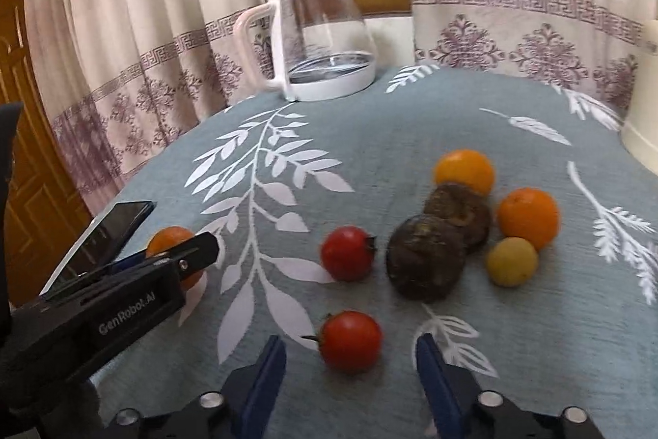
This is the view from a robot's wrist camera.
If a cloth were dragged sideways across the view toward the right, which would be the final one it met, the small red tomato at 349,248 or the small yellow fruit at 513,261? the small yellow fruit
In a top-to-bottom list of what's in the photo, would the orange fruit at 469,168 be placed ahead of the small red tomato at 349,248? yes
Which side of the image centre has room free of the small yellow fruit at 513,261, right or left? left
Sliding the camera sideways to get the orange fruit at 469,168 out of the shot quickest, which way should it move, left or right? left
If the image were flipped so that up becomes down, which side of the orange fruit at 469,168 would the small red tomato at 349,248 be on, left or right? left
